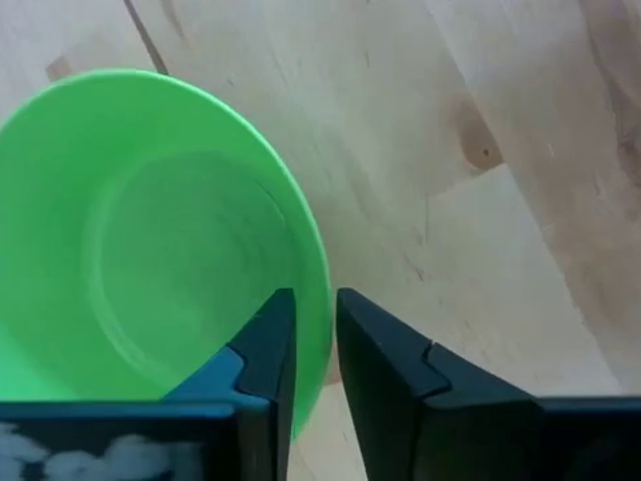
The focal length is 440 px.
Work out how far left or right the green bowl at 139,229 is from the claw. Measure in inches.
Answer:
2 in to the left or so.
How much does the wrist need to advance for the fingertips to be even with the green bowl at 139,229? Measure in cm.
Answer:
About 4 cm, forward only.
